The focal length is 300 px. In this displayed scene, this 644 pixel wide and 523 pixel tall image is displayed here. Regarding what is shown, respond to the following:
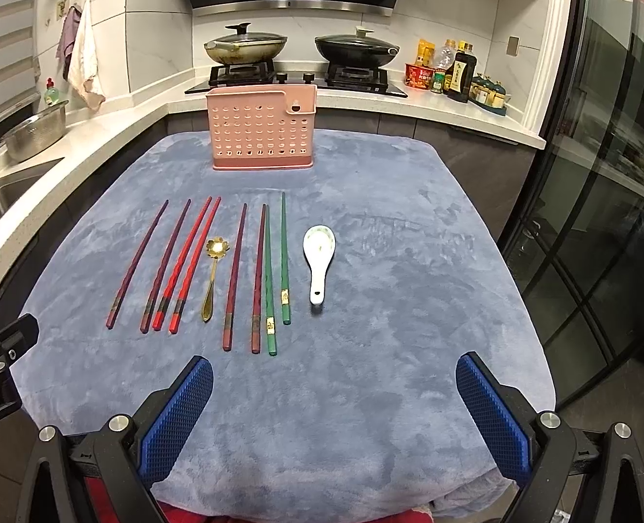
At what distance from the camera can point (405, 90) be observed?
100.0 cm

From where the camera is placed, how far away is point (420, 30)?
3.426ft

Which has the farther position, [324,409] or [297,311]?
[297,311]

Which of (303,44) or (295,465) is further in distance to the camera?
(303,44)

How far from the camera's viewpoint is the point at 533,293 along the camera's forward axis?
1.007 metres

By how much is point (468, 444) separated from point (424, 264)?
0.725 ft

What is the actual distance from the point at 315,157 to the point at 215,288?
0.354 metres

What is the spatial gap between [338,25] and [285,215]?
1.201 metres

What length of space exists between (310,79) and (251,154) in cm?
57.5

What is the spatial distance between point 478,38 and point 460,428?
1.633 meters

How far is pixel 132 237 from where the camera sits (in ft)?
1.220

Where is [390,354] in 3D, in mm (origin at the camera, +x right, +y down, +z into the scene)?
(64, 87, 267)

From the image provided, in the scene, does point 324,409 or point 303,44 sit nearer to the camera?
point 324,409

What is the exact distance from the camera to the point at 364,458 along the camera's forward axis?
195 millimetres

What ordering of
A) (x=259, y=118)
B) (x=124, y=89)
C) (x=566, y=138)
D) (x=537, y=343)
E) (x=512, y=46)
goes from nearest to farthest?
1. (x=537, y=343)
2. (x=259, y=118)
3. (x=124, y=89)
4. (x=566, y=138)
5. (x=512, y=46)

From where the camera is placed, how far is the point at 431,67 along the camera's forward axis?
3.479 feet

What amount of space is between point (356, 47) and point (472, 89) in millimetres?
625

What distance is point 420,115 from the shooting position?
0.819 meters

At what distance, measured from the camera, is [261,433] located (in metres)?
0.207

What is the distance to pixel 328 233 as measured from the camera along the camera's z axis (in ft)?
1.183

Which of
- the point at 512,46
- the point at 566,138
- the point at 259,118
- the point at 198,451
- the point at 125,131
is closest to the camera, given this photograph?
the point at 198,451

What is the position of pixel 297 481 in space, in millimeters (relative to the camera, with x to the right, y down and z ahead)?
(-21, 164, 181)

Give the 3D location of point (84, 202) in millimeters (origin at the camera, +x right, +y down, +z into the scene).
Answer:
(-512, -132, 488)
